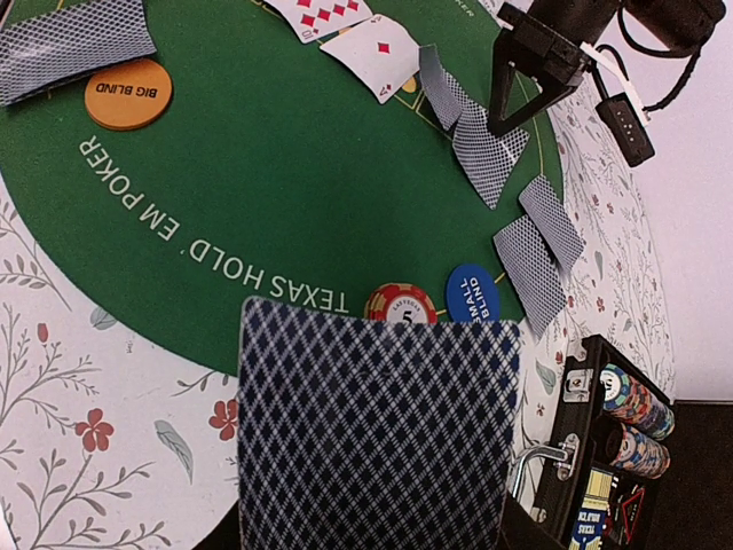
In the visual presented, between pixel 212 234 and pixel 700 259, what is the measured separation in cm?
58.8

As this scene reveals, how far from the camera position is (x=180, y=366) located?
0.158 m

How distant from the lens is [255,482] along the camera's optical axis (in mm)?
61

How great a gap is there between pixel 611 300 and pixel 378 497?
39.0cm

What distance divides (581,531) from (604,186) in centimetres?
38.1

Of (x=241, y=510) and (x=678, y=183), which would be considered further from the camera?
(x=678, y=183)

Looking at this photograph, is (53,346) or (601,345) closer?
(53,346)

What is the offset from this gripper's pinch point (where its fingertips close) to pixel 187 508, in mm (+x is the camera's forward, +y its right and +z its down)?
(49, -84, 55)

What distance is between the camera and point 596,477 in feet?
0.823

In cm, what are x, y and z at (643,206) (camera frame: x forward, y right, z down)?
(48.2, 41.3, -9.9)

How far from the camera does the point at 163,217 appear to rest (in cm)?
16.6

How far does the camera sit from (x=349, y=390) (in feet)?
0.211

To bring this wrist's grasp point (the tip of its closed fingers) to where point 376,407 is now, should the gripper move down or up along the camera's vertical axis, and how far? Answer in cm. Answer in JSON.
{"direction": "up", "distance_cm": 2.9}

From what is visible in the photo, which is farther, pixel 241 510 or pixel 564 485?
pixel 564 485

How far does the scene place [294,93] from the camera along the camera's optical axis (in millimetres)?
218

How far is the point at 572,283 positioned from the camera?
0.322 m

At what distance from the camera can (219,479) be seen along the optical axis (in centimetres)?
15.3

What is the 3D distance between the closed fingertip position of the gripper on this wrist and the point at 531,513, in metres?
0.229

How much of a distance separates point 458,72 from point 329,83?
13.9cm

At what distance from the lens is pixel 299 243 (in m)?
0.198

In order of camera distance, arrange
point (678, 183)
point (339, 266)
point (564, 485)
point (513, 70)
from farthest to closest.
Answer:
1. point (678, 183)
2. point (513, 70)
3. point (564, 485)
4. point (339, 266)

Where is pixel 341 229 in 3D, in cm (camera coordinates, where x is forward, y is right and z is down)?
(21.3, -1.5, -2.3)

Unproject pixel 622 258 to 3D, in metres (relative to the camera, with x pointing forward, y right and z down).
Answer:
(0.396, 0.301, -0.017)

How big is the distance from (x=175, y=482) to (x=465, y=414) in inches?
5.85

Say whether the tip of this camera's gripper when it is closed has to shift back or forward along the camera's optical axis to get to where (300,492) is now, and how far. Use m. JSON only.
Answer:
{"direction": "back", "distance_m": 0.033}

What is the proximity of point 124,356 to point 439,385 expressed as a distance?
5.76 inches

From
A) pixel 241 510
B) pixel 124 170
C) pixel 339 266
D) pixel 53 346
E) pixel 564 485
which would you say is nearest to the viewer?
pixel 241 510
